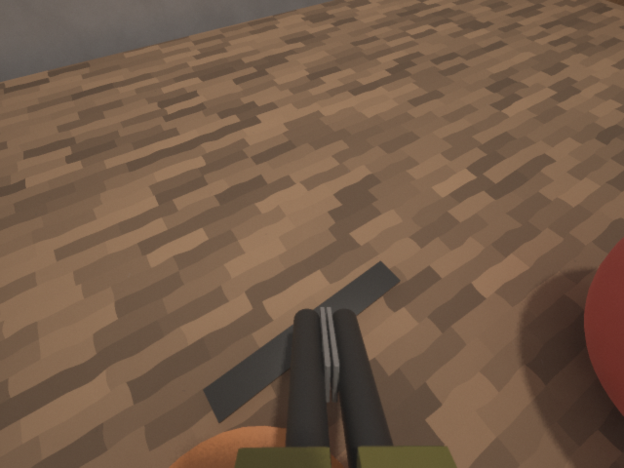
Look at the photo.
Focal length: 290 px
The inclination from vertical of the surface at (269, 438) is 90 degrees.
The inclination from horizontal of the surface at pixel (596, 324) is 69 degrees.
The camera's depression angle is 56 degrees.
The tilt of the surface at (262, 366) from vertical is 90 degrees.
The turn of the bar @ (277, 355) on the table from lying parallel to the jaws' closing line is 36 degrees.
